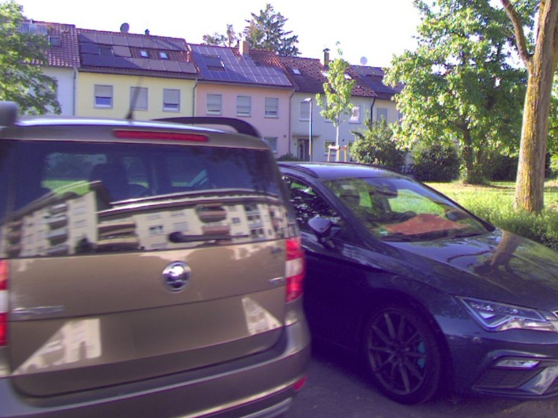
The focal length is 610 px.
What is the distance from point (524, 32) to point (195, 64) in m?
33.9

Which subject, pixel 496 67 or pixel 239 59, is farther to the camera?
pixel 239 59

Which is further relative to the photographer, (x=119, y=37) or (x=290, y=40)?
(x=290, y=40)

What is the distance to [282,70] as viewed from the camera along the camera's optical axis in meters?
45.0

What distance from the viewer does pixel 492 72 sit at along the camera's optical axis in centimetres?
2760

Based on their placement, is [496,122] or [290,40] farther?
[290,40]

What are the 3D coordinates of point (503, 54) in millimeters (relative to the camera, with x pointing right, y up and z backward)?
(11195, 7401, -29332)

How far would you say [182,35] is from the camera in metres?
44.7

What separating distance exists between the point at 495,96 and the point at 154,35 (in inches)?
986

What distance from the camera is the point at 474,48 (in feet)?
86.3

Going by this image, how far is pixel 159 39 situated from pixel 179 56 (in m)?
2.47

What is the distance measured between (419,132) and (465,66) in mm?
3940

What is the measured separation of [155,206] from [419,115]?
26.0 m

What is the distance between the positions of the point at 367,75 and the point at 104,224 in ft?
164

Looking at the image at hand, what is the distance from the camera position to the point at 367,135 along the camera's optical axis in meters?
34.5

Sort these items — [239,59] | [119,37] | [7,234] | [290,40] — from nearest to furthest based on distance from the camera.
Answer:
[7,234]
[119,37]
[239,59]
[290,40]

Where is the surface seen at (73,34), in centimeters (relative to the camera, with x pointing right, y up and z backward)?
(-1312, 1079, -3919)

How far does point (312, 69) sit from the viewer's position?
48.9 m

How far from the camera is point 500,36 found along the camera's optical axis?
28.7 meters

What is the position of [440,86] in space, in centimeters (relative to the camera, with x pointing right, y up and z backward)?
(829, 602, -3042)

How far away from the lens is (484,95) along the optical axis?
1085 inches

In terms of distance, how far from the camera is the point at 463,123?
97.5 ft

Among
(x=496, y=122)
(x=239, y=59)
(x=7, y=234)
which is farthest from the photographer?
(x=239, y=59)
